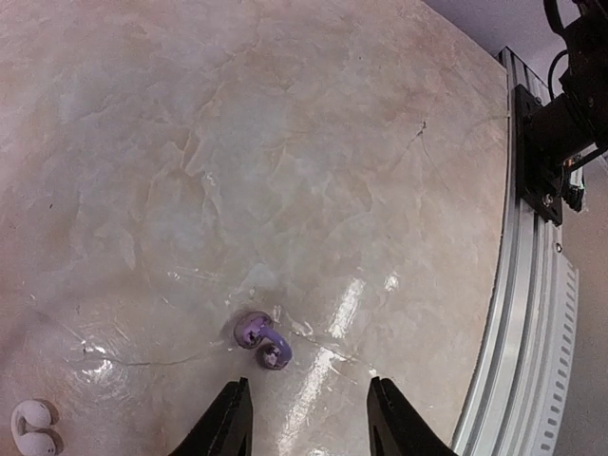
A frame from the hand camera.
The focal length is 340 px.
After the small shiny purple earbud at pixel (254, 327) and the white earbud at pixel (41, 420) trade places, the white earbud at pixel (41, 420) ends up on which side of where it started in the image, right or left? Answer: right
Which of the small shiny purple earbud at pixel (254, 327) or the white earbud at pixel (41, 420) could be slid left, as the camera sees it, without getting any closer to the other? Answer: the white earbud
